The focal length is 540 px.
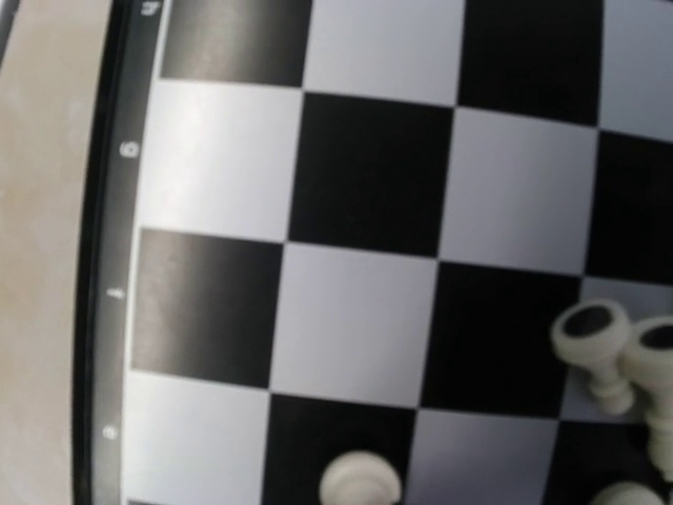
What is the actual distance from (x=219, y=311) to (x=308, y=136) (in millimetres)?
41

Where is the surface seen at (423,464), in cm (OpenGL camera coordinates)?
(2.0, -4.6, -11.1)

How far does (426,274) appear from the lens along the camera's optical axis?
10.9 centimetres

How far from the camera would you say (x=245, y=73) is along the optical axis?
108 millimetres

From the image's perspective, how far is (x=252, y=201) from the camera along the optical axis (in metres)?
0.109

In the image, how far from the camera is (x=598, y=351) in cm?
9.3

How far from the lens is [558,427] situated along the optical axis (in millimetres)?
109

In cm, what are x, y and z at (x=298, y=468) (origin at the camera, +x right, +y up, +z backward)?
(-0.7, -4.7, -11.2)

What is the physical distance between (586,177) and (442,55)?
0.130 ft

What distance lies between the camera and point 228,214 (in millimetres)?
110

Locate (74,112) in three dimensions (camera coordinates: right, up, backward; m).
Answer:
(-0.066, 0.036, -0.127)

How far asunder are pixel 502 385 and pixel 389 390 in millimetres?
24

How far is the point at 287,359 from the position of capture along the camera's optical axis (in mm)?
111

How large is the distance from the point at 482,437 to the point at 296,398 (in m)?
0.041

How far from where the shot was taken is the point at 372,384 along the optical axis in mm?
110

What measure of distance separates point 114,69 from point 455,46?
74 millimetres

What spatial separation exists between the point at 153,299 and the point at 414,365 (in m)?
0.057

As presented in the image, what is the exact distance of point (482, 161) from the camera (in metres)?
0.107
